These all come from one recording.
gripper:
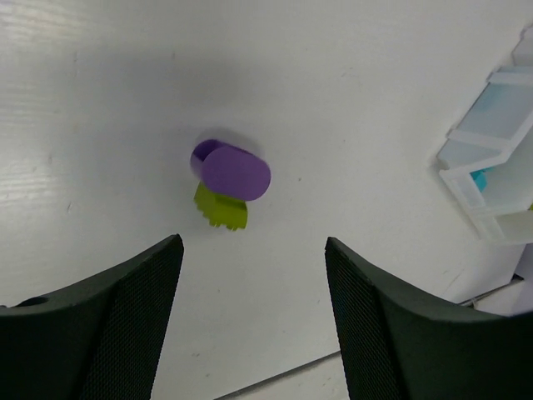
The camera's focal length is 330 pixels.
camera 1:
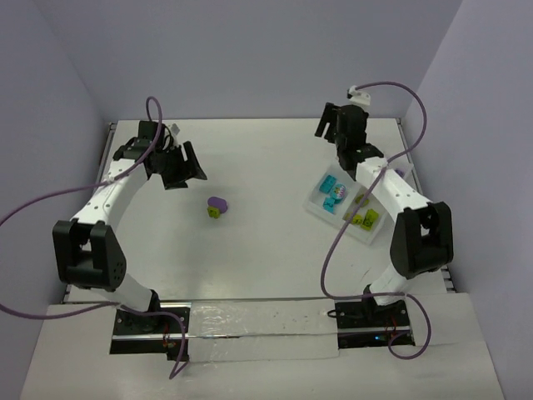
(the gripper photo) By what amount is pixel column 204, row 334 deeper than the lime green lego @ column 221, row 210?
9.6 centimeters
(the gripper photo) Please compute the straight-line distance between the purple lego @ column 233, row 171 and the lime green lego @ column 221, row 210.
3.3 centimeters
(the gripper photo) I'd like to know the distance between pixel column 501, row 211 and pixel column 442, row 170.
12.4 centimeters
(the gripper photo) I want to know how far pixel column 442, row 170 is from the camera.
39.9 centimeters
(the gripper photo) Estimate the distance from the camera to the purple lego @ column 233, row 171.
26.1 centimeters
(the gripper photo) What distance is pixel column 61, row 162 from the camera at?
22.9 centimeters
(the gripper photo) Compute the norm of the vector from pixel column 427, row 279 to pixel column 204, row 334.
38.1 centimeters
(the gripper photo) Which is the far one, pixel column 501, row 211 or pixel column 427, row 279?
Pixel column 427, row 279
